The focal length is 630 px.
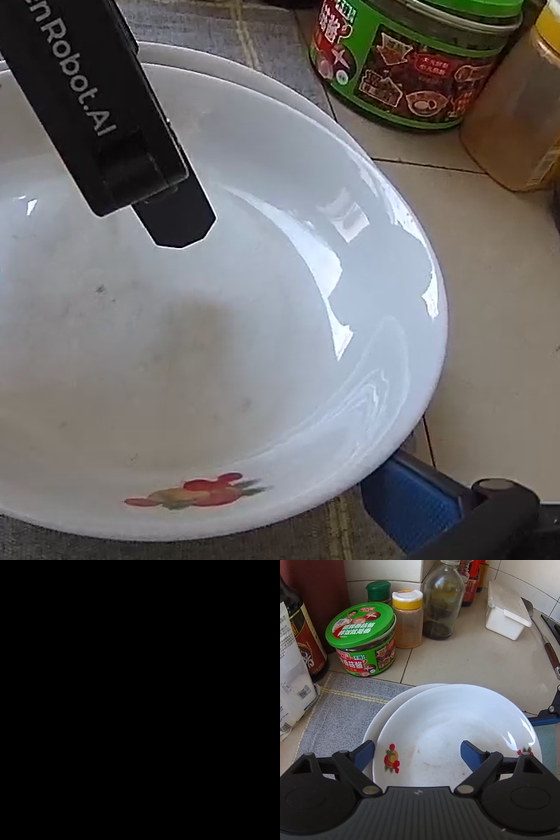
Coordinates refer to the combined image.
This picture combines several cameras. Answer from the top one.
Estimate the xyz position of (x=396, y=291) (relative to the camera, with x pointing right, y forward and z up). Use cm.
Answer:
(3.1, 16.5, -0.3)

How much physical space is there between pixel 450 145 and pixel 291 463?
0.788ft

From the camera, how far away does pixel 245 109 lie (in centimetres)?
20.1

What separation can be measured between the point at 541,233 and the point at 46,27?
0.28 meters

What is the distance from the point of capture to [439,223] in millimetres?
286

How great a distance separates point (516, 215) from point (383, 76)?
9.7 cm

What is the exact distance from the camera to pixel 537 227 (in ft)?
1.01

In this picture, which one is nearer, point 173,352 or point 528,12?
point 173,352

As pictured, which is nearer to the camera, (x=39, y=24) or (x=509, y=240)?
(x=39, y=24)

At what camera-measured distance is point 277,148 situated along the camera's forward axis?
200 mm

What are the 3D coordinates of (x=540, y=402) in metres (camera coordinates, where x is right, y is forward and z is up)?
(0.110, 0.244, -0.049)

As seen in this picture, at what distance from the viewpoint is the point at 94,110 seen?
10.6 cm

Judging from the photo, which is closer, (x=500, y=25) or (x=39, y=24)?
(x=39, y=24)

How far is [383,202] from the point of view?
0.18 metres

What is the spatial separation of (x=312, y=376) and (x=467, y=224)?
163mm

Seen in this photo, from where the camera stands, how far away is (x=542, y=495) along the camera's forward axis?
219 mm

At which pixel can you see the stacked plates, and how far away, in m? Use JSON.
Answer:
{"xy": [129, 340], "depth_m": 0.159}

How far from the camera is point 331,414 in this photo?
0.15m
